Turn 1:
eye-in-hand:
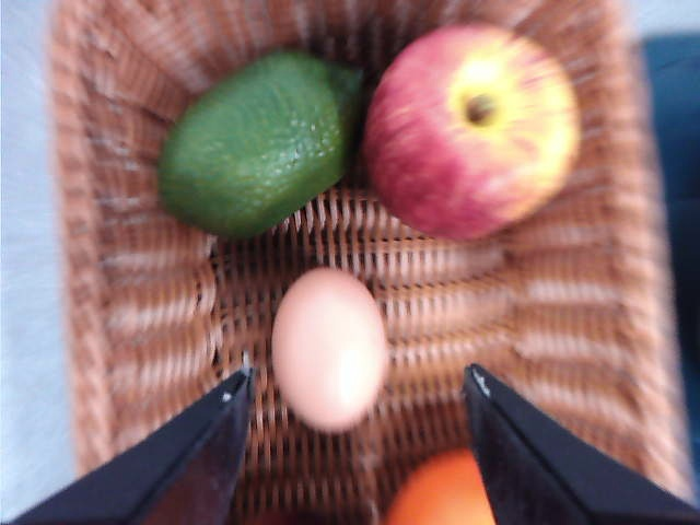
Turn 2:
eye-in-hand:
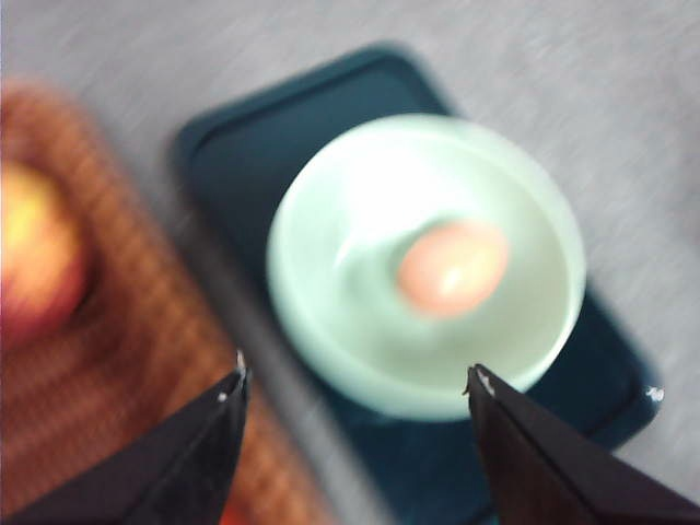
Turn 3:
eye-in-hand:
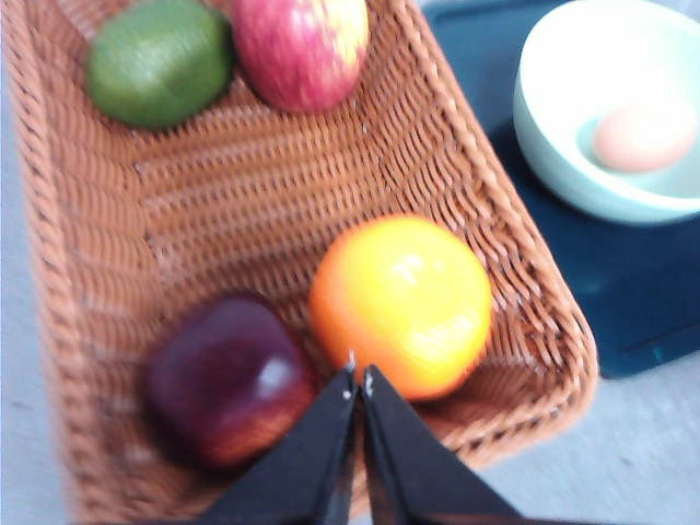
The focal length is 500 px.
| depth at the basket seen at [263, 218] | 10.4 in. |
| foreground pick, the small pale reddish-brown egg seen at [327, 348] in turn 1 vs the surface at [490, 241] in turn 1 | The small pale reddish-brown egg seen at [327, 348] in turn 1. |
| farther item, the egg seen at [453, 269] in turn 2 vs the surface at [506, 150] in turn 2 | The surface at [506, 150] in turn 2. |
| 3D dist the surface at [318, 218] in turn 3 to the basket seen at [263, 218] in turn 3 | 1.2 in. |
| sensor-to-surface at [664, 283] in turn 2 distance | 11.9 in. |
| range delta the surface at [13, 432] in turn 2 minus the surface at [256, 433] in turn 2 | 1.3 in. |
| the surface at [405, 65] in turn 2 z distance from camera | 12.8 in. |
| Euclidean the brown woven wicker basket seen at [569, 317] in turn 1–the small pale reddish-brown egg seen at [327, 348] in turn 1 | 3.7 in. |
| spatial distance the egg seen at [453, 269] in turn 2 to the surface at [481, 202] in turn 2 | 1.5 in. |
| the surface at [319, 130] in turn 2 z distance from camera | 11.9 in. |
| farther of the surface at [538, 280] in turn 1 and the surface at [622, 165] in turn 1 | The surface at [538, 280] in turn 1. |
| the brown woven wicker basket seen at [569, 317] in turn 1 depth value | 7.6 in. |
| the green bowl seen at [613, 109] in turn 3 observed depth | 12.7 in. |
